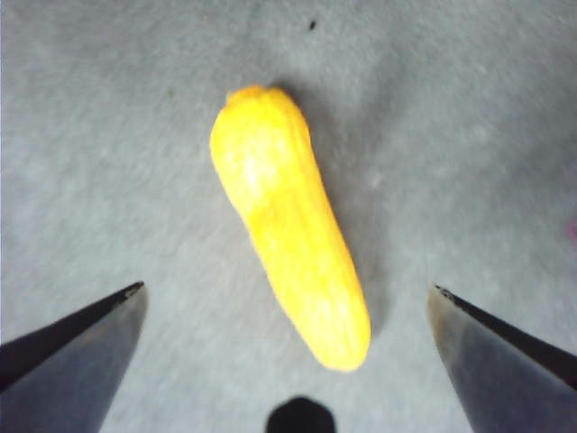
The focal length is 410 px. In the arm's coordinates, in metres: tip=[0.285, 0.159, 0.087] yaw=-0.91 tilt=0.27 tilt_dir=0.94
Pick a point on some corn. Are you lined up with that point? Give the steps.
Corn: pixel (288, 234)
Where the gripper would land: (301, 264)
Gap right in the image ≈ -0.005 m
Gap up in the image ≈ 0.013 m
Image right, in the arm's axes = (cos(yaw), sin(yaw)) = (cos(-0.91), sin(-0.91)) = (0.614, -0.790)
Image up, in the arm's axes = (-sin(yaw), cos(yaw)) = (0.790, 0.614)
Move = gap right × image right + gap up × image up = -0.005 × (0.614, -0.790) + 0.013 × (0.790, 0.614) = (0.007, 0.012) m
New position = tip + move = (0.285, 0.159) + (0.007, 0.012) = (0.292, 0.171) m
Length of the move = √(0.007² + 0.012²) = 0.014 m
Lined up (within 0.02 m)? 0.014 < 0.02, so yes
